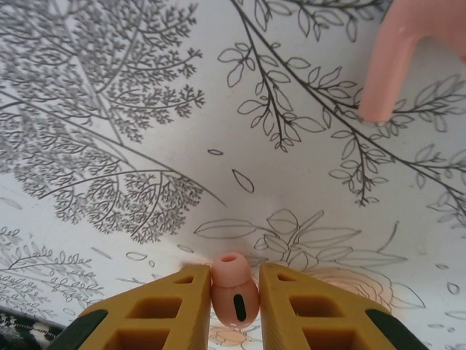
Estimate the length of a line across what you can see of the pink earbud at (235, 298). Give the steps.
True span ≈ 2.3 cm
Edge pixels: (235, 252), (235, 327)
Apparent span = 327 - 252 = 75 px
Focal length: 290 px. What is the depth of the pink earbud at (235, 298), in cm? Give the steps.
Distance from the camera = focal length · true span / apparent span = 290 · 2.3 / 75 = 8.9 cm
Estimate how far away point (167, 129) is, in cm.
7.3
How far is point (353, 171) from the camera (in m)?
0.070
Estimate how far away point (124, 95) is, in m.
0.070
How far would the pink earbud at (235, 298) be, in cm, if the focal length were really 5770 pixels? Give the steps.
Distance from the camera = focal length · true span / apparent span = 5770 · 2.3 / 75 = 176.9 cm
